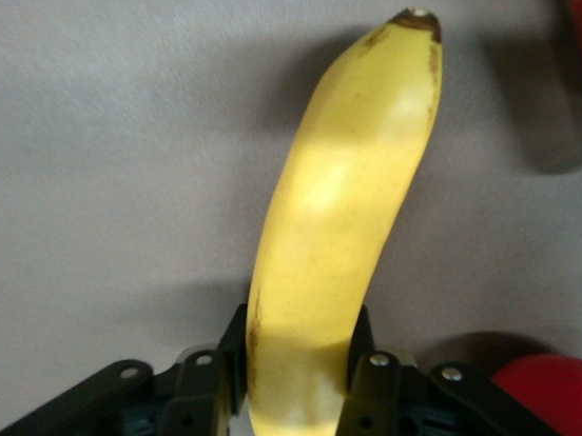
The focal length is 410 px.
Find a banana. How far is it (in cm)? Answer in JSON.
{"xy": [362, 136], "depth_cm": 10.4}
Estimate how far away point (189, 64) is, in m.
0.137
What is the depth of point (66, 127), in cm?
14.1
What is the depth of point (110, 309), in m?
0.160
